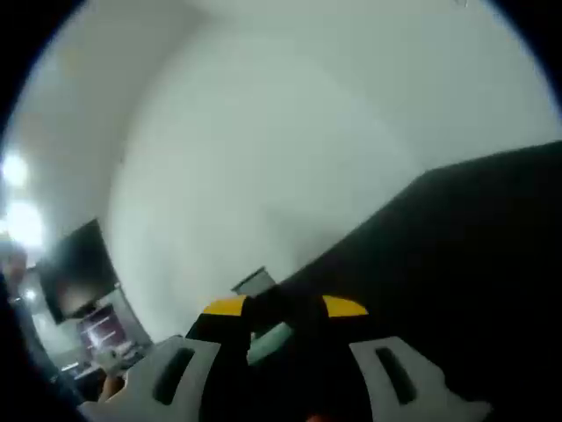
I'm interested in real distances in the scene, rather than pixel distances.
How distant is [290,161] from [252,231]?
309mm

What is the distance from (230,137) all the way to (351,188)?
19.99 inches

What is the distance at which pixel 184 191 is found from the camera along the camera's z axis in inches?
32.56

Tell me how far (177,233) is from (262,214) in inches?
21.39

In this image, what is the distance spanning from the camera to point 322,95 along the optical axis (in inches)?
21.41

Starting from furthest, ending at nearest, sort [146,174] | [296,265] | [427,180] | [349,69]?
[146,174] > [296,265] > [349,69] > [427,180]

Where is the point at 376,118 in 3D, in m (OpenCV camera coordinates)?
(0.305, -0.303, 0.490)

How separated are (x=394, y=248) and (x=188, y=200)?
871 mm

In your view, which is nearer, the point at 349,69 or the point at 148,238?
the point at 349,69

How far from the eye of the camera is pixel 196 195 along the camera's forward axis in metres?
0.804

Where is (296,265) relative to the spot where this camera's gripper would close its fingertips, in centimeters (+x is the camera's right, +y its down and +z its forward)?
(4.4, 15.1, 56.1)

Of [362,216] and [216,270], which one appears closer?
[362,216]

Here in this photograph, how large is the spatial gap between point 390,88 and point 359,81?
4.92 inches

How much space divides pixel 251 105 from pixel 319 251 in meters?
0.617

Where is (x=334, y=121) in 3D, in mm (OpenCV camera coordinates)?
(174, -301, 551)

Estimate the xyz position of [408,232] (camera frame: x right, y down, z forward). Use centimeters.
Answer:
(18.2, 3.0, 22.1)

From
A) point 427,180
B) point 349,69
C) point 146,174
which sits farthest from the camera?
point 146,174

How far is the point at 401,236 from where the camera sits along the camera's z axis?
231mm

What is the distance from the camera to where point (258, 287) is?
0.335m

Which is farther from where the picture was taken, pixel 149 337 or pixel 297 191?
pixel 149 337

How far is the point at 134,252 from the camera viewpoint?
1161mm

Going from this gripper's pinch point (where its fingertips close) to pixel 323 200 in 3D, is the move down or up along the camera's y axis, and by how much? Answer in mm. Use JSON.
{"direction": "up", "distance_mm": 92}

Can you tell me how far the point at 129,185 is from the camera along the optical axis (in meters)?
1.035

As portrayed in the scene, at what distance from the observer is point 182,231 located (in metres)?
0.879

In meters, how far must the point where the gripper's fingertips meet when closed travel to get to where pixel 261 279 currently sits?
0.230

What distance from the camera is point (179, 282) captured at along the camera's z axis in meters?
0.978

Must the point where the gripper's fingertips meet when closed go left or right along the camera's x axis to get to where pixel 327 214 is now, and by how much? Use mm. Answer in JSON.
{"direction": "right", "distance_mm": 141}
